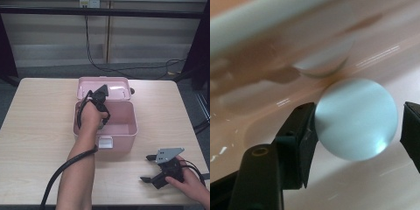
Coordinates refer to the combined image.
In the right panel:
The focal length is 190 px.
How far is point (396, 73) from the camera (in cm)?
14.5
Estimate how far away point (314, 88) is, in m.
0.141
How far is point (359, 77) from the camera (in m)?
0.143
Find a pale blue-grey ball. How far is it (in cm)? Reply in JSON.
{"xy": [356, 119], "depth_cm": 8.9}
